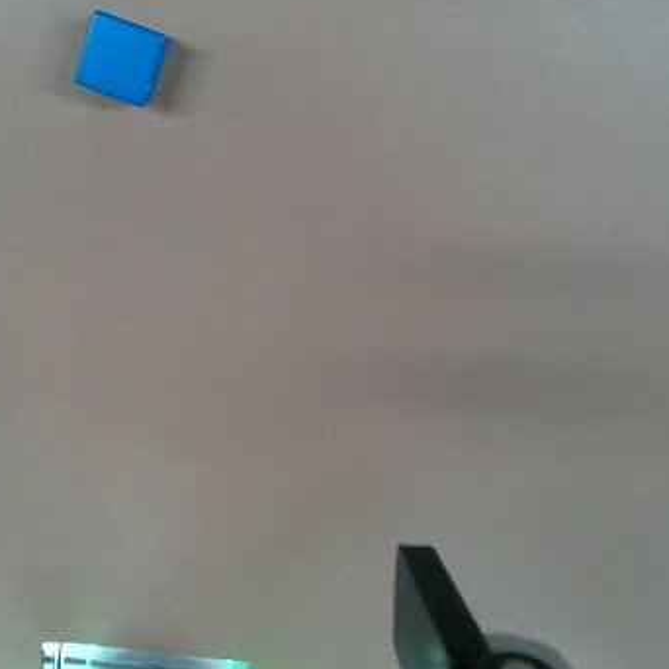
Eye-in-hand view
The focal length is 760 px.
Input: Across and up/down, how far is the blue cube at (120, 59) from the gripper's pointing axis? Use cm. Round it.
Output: It's 6 cm left and 17 cm up in the gripper's frame.
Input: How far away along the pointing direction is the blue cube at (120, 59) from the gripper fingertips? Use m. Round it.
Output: About 0.36 m.
